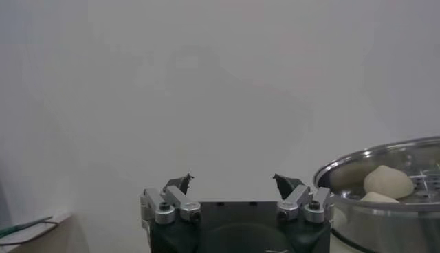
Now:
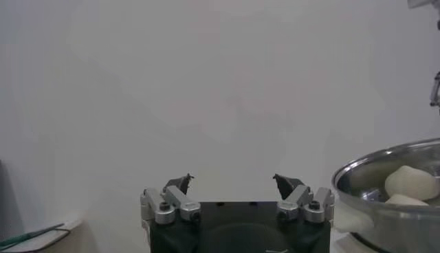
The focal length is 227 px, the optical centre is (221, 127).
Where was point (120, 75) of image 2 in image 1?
[112, 70]
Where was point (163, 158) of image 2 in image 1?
[153, 153]
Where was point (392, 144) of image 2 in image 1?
[371, 144]
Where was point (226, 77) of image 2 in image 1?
[217, 75]
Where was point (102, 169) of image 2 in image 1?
[92, 163]
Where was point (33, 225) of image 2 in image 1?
[21, 218]
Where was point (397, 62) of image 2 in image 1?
[382, 66]
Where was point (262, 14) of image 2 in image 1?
[254, 14]
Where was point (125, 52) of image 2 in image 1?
[117, 47]
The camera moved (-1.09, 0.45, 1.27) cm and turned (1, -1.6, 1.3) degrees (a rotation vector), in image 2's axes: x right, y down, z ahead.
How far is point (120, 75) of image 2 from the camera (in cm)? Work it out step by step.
In image 1: (112, 70)
Lens distortion: small
Without the rotation = (112, 70) rotated by (-1, 1.6, -1.3) degrees = (119, 77)
Parallax in y = 77 - 75 = 2 px, too small to triangulate
Estimated depth ~ 64.4 cm
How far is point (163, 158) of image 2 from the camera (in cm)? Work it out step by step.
In image 1: (153, 153)
Lens distortion: small
Without the rotation = (153, 153) rotated by (-1, 1.6, -1.3) degrees = (160, 158)
Parallax in x = 160 - 163 = -3 px, too small to triangulate
Estimated depth ~ 65.6 cm
